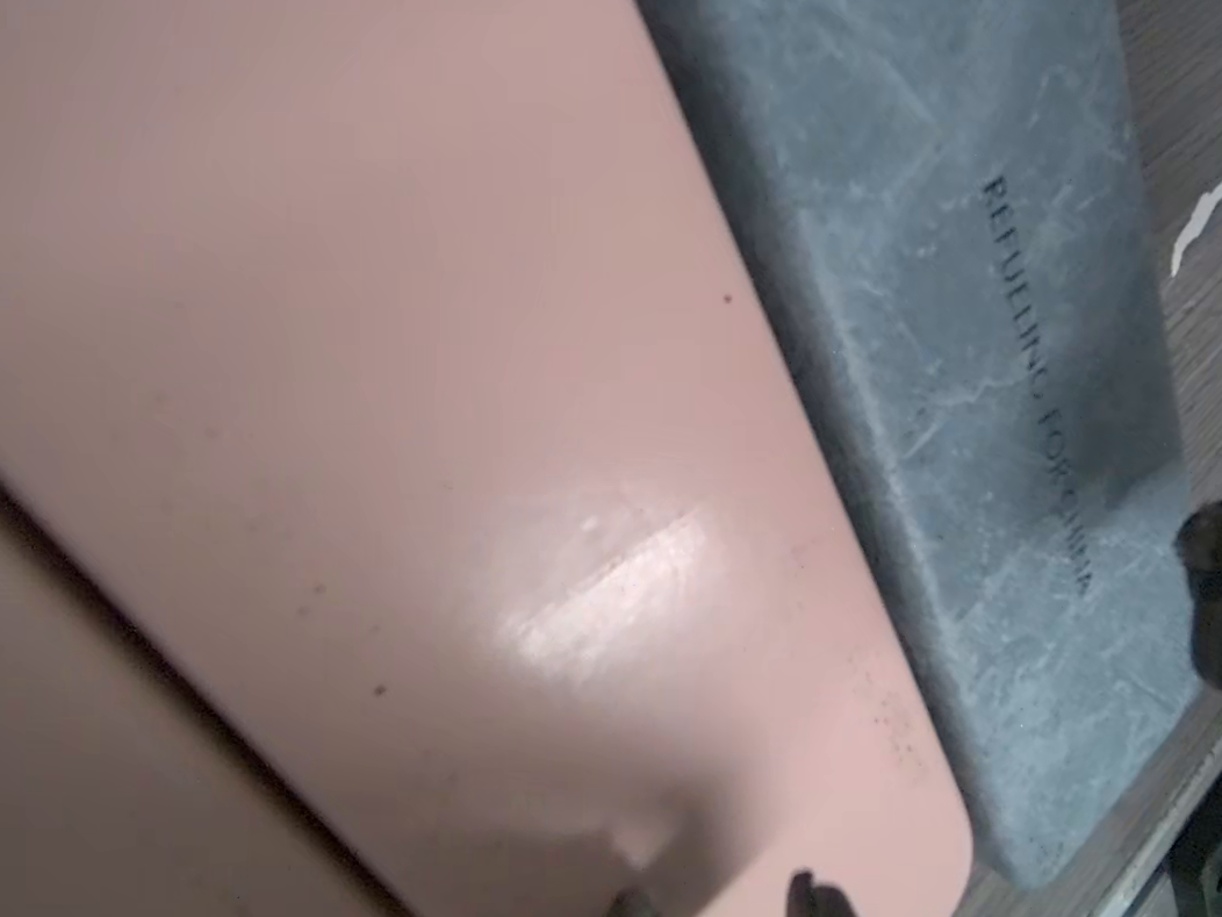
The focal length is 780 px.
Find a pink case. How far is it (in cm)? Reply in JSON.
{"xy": [202, 127], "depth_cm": 5.9}
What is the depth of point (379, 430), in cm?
6.8
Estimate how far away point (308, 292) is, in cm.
6.4
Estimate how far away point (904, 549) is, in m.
0.105
